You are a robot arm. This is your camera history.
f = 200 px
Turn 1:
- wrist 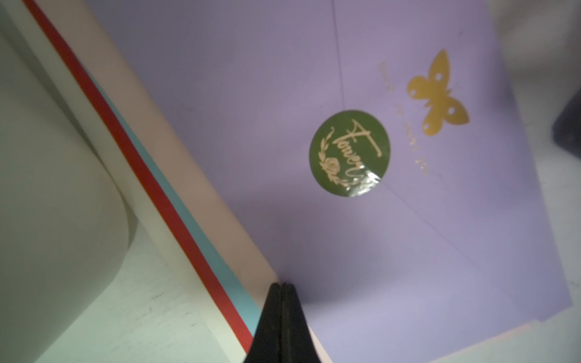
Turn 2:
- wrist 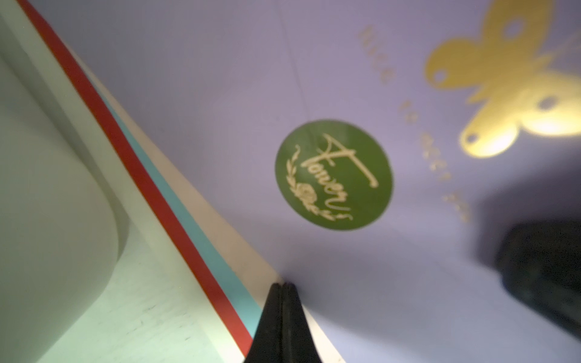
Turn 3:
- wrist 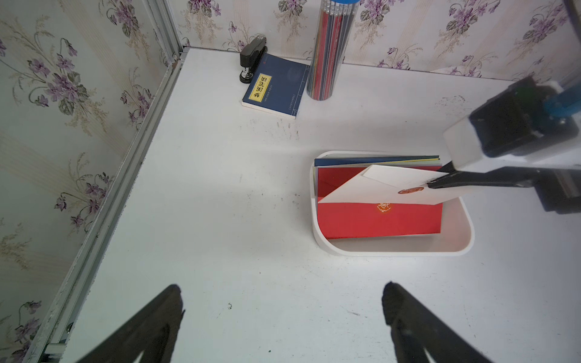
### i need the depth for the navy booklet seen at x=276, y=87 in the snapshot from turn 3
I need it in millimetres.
~495 millimetres

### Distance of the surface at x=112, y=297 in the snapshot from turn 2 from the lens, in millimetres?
~102 millimetres

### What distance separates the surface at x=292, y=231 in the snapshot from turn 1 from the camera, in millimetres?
~94 millimetres

